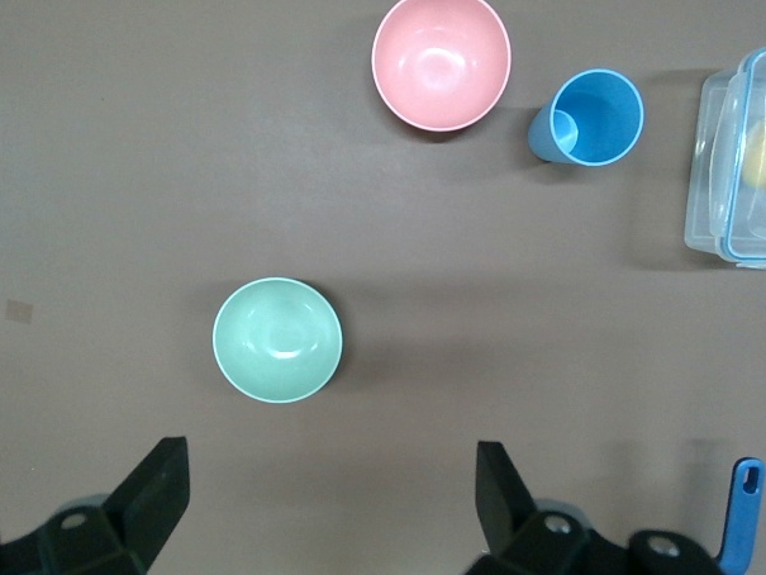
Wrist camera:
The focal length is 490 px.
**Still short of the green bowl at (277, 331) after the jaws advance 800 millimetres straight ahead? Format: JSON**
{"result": false}

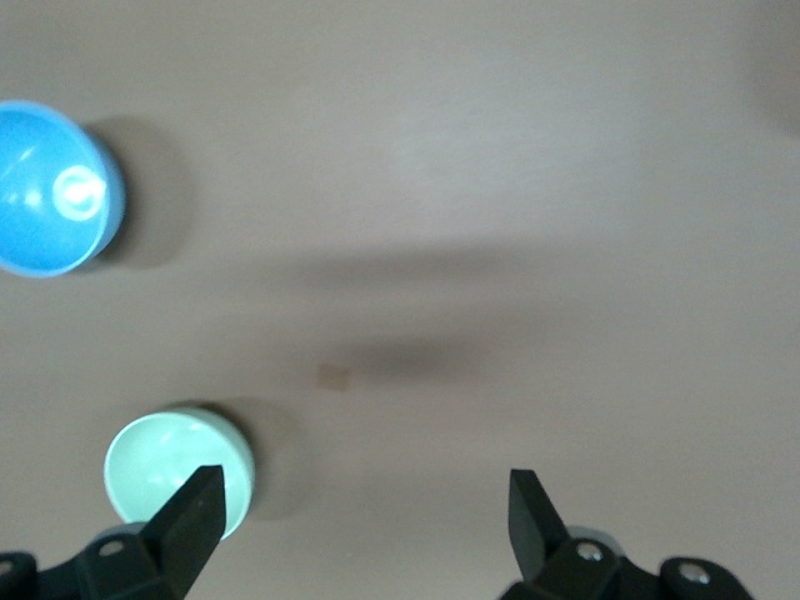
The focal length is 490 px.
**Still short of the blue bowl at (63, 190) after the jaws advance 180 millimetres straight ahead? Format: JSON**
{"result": true}

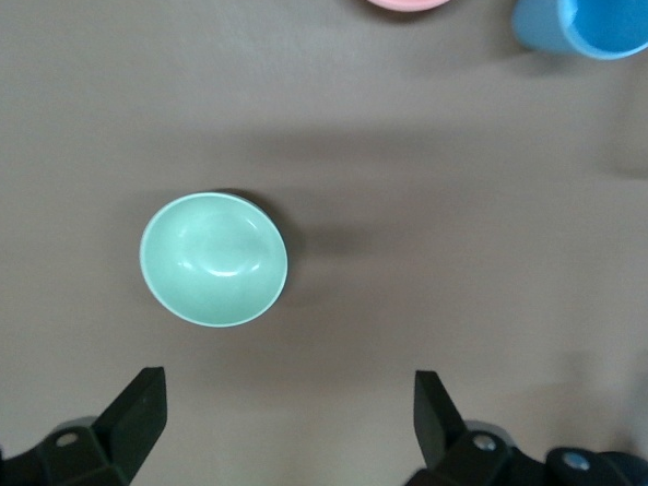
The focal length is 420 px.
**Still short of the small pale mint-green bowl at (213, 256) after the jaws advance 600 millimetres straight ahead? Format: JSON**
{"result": false}

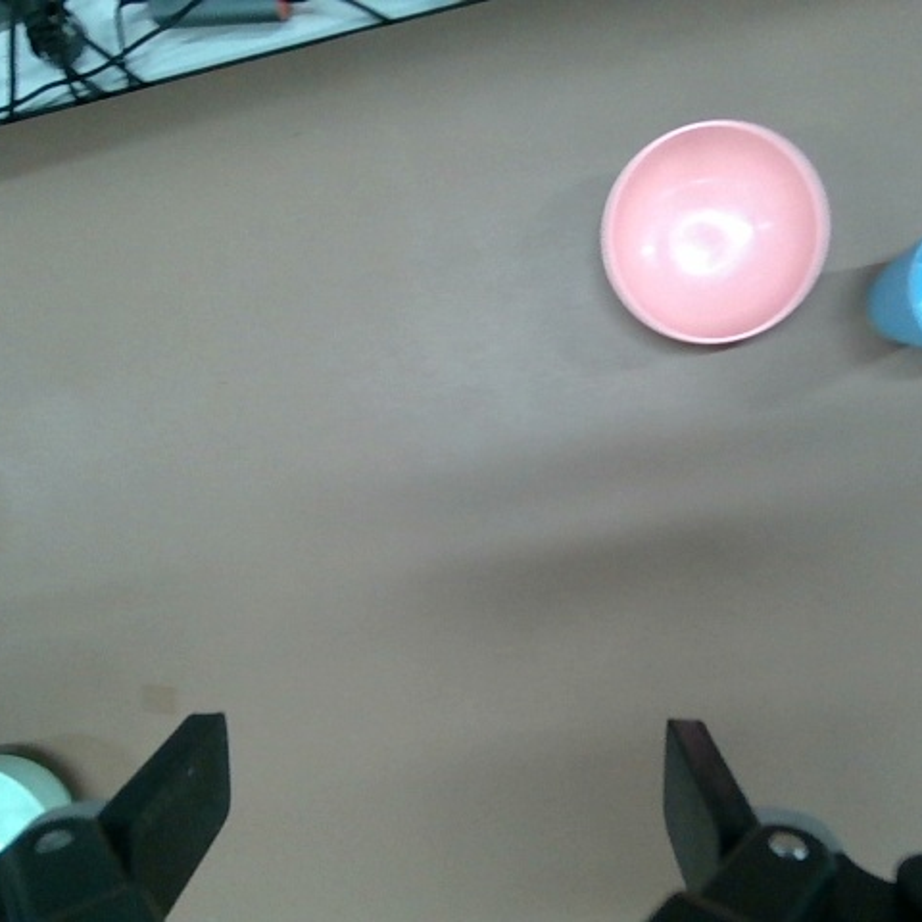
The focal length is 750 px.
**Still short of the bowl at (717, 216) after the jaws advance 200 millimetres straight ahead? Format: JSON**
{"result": true}

